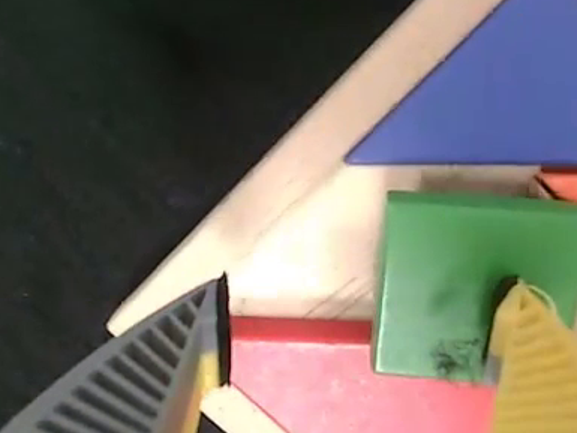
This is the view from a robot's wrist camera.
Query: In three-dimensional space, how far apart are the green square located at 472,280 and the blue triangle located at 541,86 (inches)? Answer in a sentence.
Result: Measured point to point, the green square located at 472,280 and the blue triangle located at 541,86 are 1.4 inches apart.
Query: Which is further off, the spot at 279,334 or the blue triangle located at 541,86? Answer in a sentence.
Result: Between the spot at 279,334 and the blue triangle located at 541,86, the object deeper in the scene is the spot at 279,334.
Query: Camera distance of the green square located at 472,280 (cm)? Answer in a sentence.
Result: From the lens, the green square located at 472,280 is about 12.6 centimeters away.
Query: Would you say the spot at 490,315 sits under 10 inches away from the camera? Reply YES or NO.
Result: YES
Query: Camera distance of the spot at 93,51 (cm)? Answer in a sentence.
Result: From the lens, the spot at 93,51 is about 12.9 centimeters away.
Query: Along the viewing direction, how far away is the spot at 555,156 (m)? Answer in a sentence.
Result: The distance between the lens and the spot at 555,156 is 0.125 meters.
